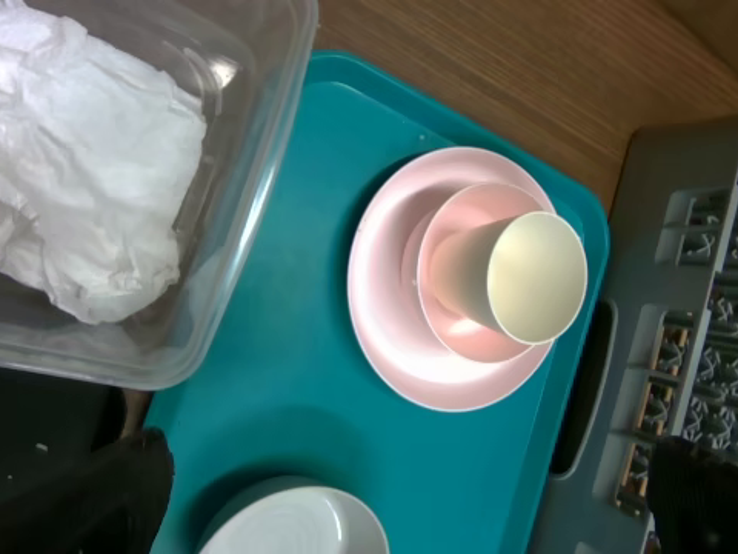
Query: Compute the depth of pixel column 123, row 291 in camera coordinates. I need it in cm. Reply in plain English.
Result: That's 26.1 centimeters.
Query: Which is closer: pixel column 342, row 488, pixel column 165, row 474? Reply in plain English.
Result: Pretty sure it's pixel column 165, row 474.
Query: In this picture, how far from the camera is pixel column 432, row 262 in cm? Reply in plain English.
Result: The camera is 31.7 centimeters from pixel column 432, row 262.
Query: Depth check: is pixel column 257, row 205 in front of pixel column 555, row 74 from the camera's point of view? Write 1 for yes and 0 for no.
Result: 1
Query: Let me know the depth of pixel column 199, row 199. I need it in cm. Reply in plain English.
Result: It's roughly 28.8 centimeters from the lens.
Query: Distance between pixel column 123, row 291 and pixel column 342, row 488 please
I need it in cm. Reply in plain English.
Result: 19.1 centimeters
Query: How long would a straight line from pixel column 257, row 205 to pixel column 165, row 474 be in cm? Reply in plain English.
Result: Somewhere around 13.1 centimeters.
